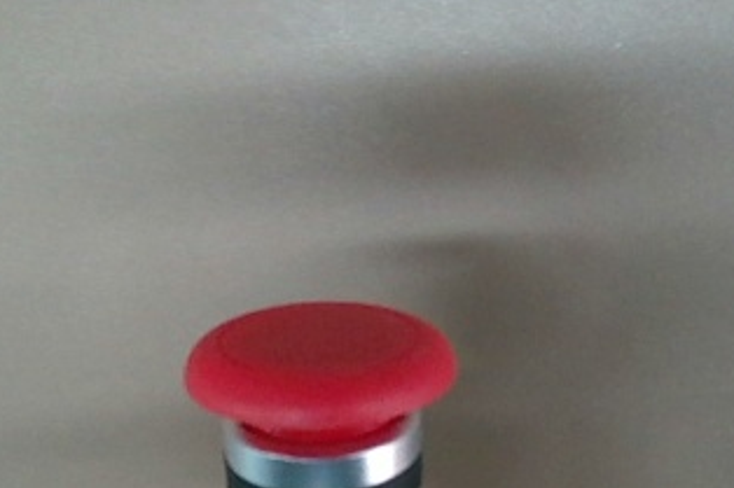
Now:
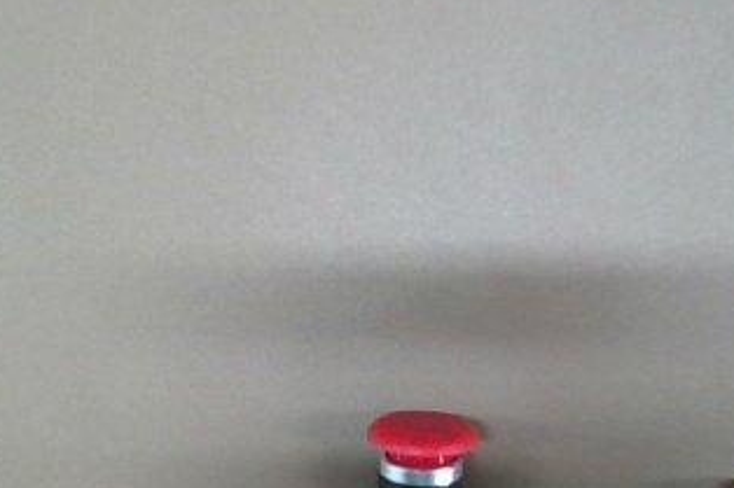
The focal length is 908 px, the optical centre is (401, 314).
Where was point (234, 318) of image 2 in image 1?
[262, 232]
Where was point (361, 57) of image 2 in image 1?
out of view
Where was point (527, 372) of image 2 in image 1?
[660, 260]
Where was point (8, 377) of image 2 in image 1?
out of view
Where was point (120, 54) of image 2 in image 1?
out of view
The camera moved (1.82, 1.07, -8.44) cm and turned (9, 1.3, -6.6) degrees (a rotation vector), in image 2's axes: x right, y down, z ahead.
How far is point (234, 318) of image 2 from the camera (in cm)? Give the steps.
In image 1: (262, 232)
Lens distortion: small
With the camera's turn undone = (262, 232) rotated by (-9, -1.3, 6.6) degrees = (243, 358)
Parallax in y = 358 − 318 = 40 px
Pixels from centre = 358 − 314 = 44 px
Depth = (focal length × move down − pixels from centre × move ahead) ÷ parallax = (908 × 1.07 − 44 × (-8.44)) ÷ 40 = (971.56 − (-371.36)) ÷ 40 = 1342.92 ÷ 40 = 33.6 cm
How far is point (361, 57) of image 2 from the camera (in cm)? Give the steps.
In image 1: out of view, so can't triangulate
Depth by eye ≈ 32.5 cm
